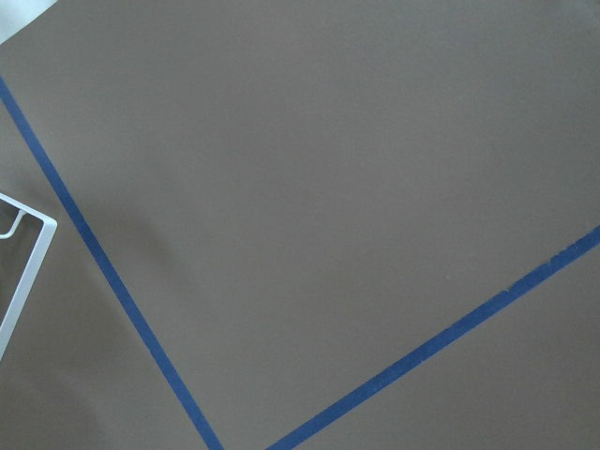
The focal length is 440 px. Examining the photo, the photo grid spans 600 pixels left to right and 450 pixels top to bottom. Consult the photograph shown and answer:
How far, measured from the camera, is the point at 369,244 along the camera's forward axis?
0.312 m

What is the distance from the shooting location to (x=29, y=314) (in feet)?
1.138

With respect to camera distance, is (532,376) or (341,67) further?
(341,67)

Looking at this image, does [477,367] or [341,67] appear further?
[341,67]

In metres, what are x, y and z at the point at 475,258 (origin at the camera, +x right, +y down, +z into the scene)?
(0.121, 0.021, 0.301)

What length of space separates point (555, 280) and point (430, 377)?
0.106 metres

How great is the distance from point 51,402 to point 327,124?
0.303 metres

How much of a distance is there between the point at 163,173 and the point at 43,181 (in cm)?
10.4

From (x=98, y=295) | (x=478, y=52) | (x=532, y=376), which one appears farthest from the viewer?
(x=98, y=295)

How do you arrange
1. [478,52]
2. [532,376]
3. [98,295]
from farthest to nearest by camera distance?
[98,295], [478,52], [532,376]

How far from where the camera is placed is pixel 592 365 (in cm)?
28.5

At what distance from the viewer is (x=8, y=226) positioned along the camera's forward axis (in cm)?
35.4

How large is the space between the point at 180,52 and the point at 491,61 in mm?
235

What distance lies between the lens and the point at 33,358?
1.127 ft

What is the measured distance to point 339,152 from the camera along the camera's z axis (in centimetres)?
32.0

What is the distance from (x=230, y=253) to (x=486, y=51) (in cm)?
23.6

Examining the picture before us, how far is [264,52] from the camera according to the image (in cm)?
33.5

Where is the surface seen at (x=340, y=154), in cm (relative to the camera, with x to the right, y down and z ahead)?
(3.0, -5.4, 32.0)

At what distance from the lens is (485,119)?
0.307 metres

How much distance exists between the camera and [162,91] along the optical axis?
345mm

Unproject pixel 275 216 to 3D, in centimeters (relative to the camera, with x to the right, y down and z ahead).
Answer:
(-1.9, -0.9, 32.4)

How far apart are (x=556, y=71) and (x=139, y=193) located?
318 millimetres
